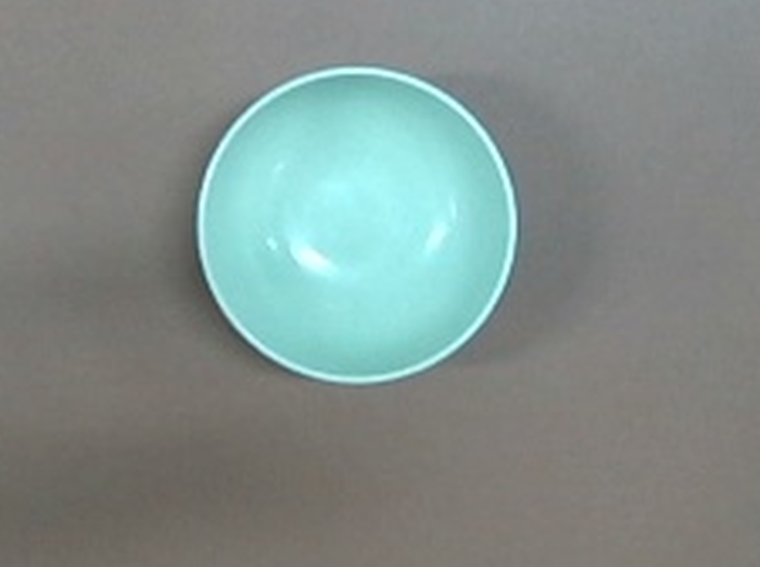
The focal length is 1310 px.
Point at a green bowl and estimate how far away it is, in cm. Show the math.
Position in the image: (359, 224)
Endpoints: (200, 226), (515, 226)
Size in the image = 515 − 200 = 315 px
True size ≈ 13.8 cm
Depth = focal length × true size ÷ size in the image = 1310 × 13.8 ÷ 315 = 57.4 cm
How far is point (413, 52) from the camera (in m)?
0.594
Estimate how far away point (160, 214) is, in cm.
61.0
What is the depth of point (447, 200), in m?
0.590
